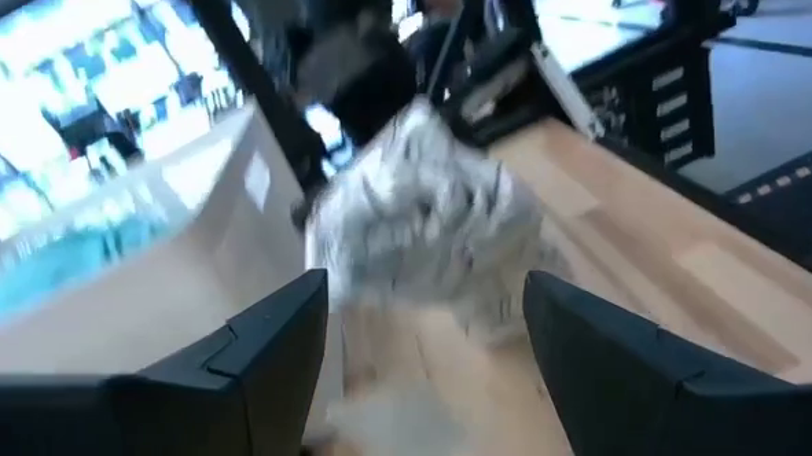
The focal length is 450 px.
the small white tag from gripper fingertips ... 301 mm
